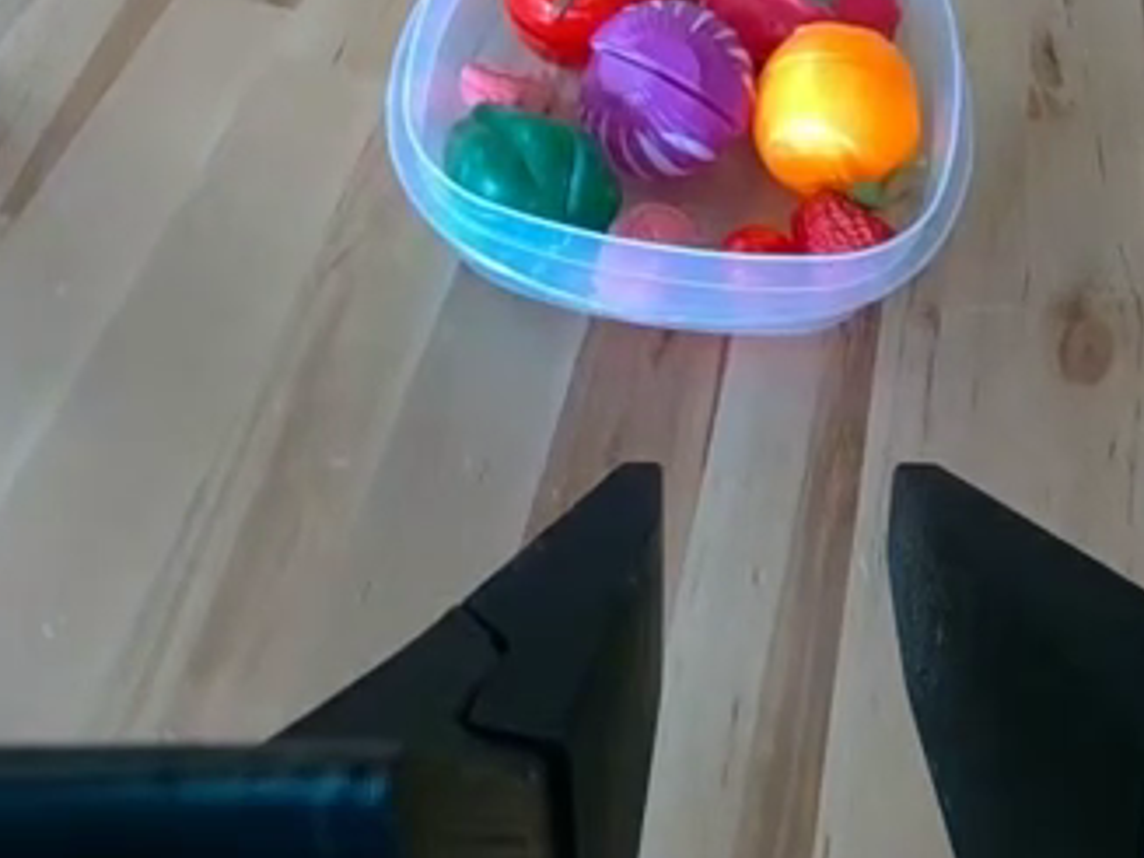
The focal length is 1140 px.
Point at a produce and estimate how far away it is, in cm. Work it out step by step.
Pixel: (704, 85)
Edges: (664, 1), (664, 176)
Size in pixels = 176 - 1 = 175 px
Physical size ~ 5.3 cm
Depth = focal length * physical size / size in pixels = 1140 * 5.3 / 175 = 34.5 cm
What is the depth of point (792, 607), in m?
0.292
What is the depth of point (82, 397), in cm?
30.4
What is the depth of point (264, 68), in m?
0.376
